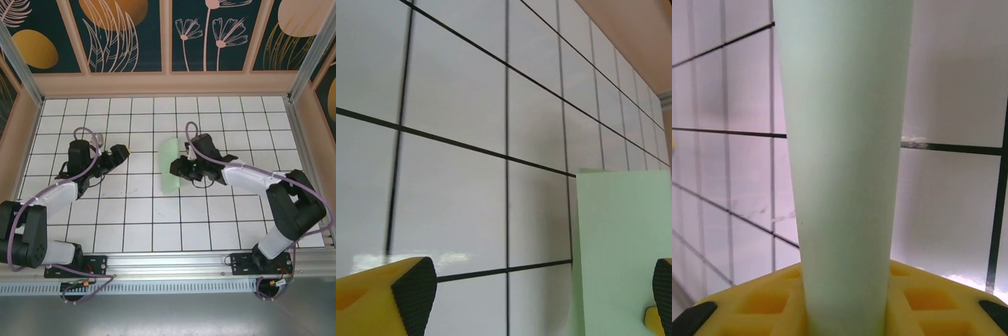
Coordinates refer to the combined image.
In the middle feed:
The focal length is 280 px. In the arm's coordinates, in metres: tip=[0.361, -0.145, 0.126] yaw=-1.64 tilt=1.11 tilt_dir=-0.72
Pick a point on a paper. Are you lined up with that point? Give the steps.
Paper: at (626, 238)
Going straight down, the gripper lands at: (389, 266)
Gap right in the picture ≈ 0.151 m
Gap up in the picture ≈ 0.022 m
Picture right, in the arm's axes = (cos(yaw), sin(yaw)) = (cos(-1.64), sin(-1.64)) = (-0.069, -0.998)
Picture up, in the arm's axes = (-sin(yaw), cos(yaw)) = (0.998, -0.069)
Move = gap right × picture right + gap up × picture up = 0.151 × (-0.069, -0.998) + 0.022 × (0.998, -0.069) = (0.012, -0.152) m
Goal = tip + move = (0.361, -0.145) + (0.012, -0.152) = (0.373, -0.297) m
Length of the move = √(0.012² + (-0.152)²) = 0.152 m
Lined up (within 0.02 m)? 0.152 ≥ 0.02, so no
